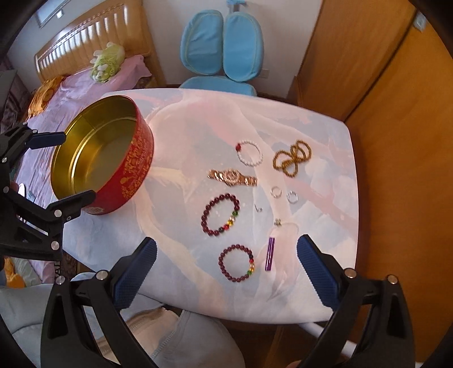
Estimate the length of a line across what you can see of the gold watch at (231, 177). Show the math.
Real size ≈ 8.7 cm
Edge pixels: (208, 177), (255, 177)
Size in pixels = 255 − 208 = 47 px
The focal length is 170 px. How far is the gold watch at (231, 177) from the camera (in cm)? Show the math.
Depth = focal length × real size / size in pixels = 170 × 8.7 / 47 = 31.5 cm
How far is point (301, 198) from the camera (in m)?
0.310
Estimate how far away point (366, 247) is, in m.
0.302
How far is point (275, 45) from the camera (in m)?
0.811
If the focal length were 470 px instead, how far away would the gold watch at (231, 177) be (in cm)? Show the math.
Depth = focal length × real size / size in pixels = 470 × 8.7 / 47 = 87.0 cm
